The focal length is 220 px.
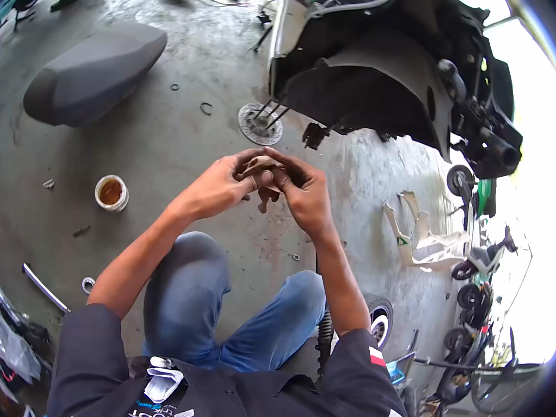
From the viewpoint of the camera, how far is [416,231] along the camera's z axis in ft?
4.849

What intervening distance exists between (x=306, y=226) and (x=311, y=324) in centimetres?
33.9

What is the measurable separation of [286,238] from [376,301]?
0.698 m

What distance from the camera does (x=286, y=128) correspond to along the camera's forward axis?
3.124 feet

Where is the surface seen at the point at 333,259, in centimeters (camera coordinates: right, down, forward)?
(9.0, 8.1, 33.3)

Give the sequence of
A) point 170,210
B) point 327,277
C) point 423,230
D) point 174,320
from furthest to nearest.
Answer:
1. point 423,230
2. point 327,277
3. point 174,320
4. point 170,210

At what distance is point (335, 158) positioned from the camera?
3.692ft

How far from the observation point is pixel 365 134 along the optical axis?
1.330 m

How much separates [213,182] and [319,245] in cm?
18.7

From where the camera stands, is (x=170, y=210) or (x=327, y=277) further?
(x=327, y=277)

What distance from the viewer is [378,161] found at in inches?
53.87

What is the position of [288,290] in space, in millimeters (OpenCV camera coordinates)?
(31, 215, 533)

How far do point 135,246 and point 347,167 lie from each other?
1.131 m

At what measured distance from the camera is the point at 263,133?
880 mm

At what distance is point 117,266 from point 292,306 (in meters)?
0.412

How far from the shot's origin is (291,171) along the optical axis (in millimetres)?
323

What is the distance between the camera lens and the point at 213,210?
267 mm

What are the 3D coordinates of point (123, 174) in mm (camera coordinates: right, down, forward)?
(-517, -116, 578)

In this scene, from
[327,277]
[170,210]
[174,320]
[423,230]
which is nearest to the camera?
[170,210]

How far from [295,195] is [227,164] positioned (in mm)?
106

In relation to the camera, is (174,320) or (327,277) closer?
(174,320)

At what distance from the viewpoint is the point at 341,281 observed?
1.125ft
